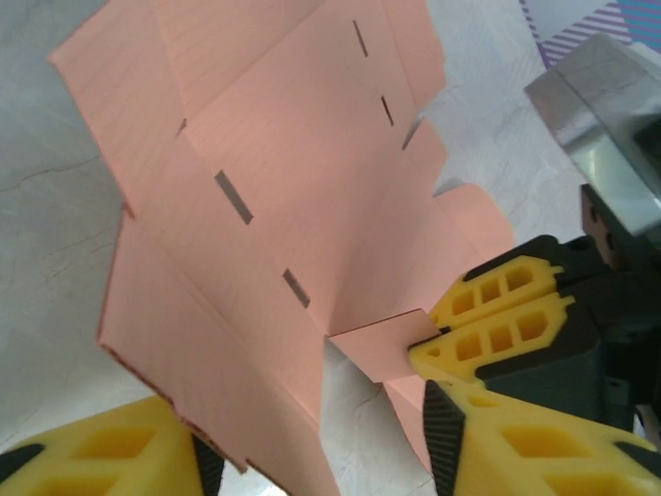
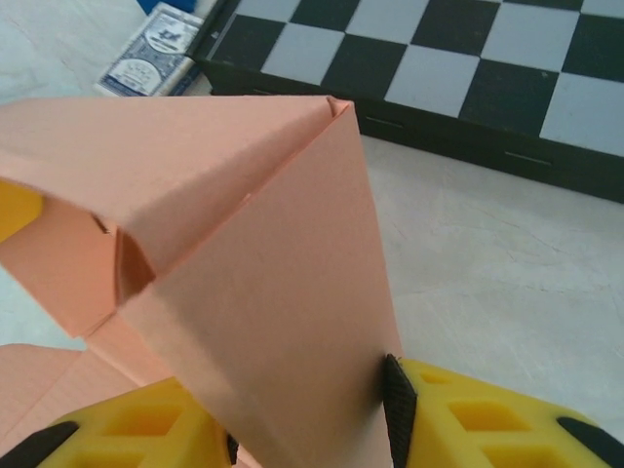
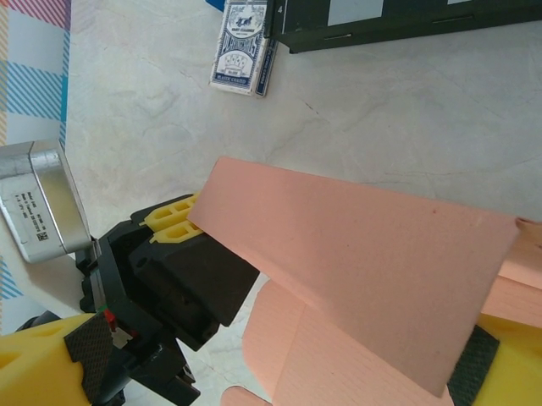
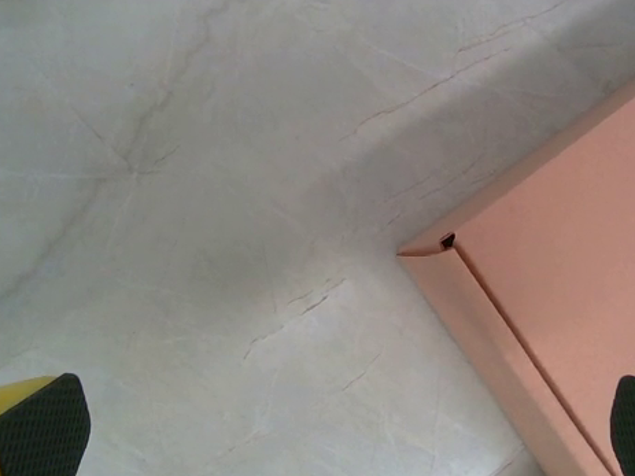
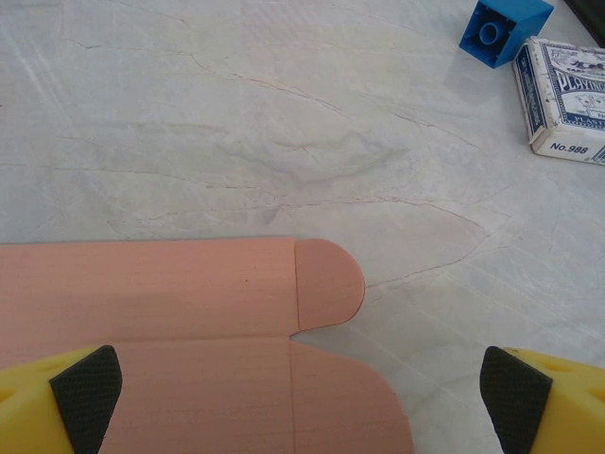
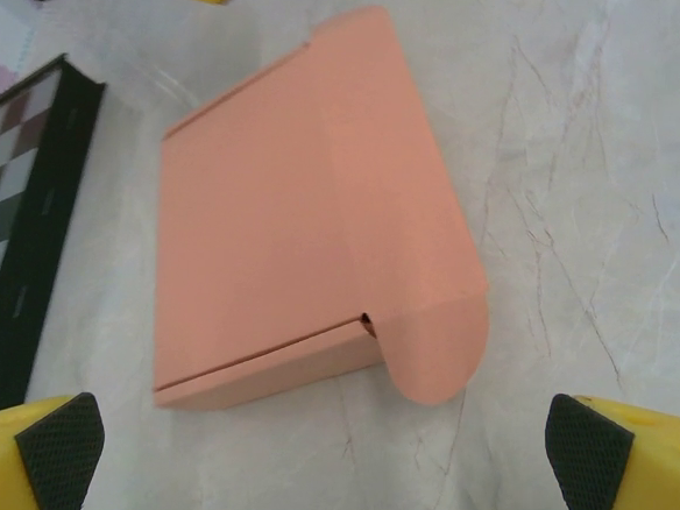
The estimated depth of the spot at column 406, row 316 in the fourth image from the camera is 17.8 centimetres.
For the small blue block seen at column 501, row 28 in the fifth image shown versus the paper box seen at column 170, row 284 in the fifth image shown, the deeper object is the small blue block.
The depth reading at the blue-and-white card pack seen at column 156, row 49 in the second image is 29.0 centimetres.
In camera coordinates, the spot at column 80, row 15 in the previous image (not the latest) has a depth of 26.1 centimetres.
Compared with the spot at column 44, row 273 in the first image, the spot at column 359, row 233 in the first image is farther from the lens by 7.3 centimetres.
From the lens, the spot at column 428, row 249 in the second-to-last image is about 16.7 centimetres away.
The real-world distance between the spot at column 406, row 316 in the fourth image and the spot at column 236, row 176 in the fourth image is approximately 7.1 centimetres.
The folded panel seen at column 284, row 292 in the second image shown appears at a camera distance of 6.2 centimetres.
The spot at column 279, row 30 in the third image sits 26.8 centimetres from the camera.
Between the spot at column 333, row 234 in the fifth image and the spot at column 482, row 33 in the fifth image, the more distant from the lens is the spot at column 482, row 33 in the fifth image.
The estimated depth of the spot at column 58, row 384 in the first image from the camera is 13.0 centimetres.
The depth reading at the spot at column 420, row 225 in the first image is 26.3 centimetres.
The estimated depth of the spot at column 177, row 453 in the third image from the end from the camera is 16.6 centimetres.
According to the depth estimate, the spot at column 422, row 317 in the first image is 15.5 centimetres from the camera.
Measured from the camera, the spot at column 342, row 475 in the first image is 18.8 centimetres away.
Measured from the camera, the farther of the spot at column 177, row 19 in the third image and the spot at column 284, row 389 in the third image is the spot at column 177, row 19 in the third image.
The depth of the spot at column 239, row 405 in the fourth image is 16.9 centimetres.
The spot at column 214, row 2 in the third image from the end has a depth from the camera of 17.5 centimetres.
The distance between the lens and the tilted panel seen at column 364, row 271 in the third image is 8.9 centimetres.
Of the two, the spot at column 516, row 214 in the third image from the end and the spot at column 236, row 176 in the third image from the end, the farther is the spot at column 236, row 176 in the third image from the end.
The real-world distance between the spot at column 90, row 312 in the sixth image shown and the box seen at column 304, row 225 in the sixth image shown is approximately 19.9 centimetres.
